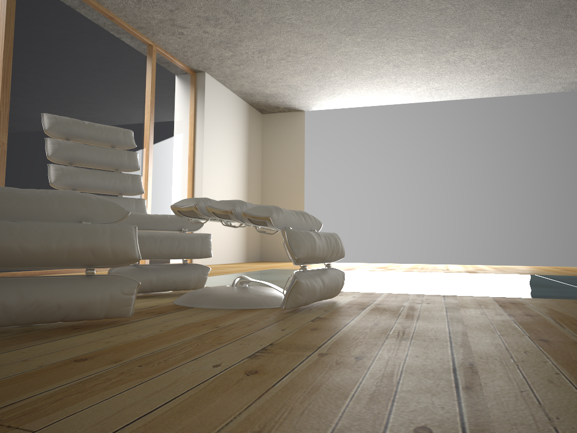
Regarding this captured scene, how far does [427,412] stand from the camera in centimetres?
71

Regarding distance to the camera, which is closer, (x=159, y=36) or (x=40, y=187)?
(x=40, y=187)

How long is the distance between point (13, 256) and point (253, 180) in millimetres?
6633

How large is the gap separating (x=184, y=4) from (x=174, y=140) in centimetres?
173

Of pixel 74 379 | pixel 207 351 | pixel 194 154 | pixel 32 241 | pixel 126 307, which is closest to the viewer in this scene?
pixel 74 379

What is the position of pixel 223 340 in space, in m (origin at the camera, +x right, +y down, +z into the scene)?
(-0.16, 0.35, 1.25)

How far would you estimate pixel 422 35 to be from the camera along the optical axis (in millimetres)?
5231

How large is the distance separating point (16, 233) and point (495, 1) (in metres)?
4.50

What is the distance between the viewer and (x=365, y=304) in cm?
206

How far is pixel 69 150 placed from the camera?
2757 mm

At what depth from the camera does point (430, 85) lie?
22.4ft

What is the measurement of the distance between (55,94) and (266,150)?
14.7 ft

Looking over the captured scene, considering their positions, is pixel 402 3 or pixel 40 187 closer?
pixel 40 187

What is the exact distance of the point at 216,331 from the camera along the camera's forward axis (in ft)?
4.52

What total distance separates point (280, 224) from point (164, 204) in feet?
13.1

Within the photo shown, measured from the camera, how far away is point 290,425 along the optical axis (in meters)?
0.66

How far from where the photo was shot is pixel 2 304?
4.23 ft

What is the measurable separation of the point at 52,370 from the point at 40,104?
3.52 m

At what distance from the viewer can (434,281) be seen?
3596 mm

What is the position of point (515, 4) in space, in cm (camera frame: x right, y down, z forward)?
(207, -179, 454)

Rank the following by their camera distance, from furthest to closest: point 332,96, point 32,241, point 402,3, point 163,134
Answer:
point 332,96, point 163,134, point 402,3, point 32,241

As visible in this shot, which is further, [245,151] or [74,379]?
[245,151]

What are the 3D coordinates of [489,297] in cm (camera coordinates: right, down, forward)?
(97, 46, 239)
